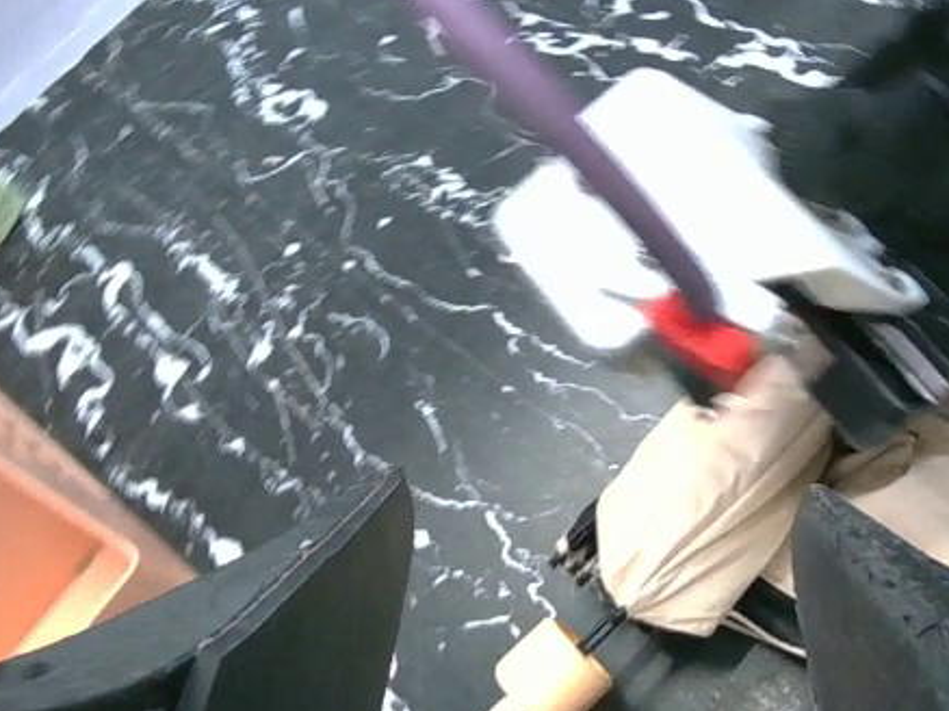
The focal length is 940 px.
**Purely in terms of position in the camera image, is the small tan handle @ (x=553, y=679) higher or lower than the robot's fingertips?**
lower

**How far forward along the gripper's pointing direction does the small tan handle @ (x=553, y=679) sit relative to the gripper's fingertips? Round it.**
roughly 1 inch

